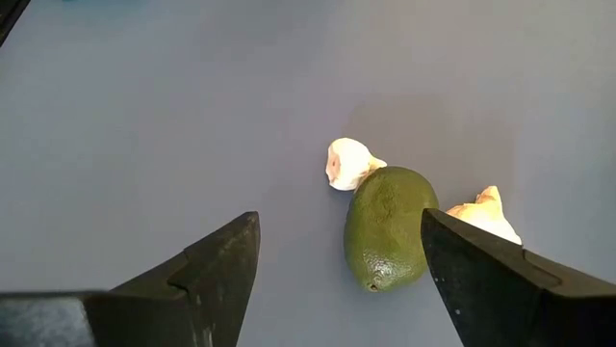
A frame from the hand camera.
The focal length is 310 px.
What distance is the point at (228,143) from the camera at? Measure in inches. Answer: 9.3in.
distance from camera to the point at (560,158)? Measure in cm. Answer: 21.7cm.
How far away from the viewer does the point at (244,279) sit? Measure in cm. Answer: 8.7cm.
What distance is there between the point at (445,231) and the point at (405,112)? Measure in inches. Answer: 6.6in.
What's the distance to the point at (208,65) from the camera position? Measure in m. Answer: 0.274m.
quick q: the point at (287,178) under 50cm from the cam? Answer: Yes.
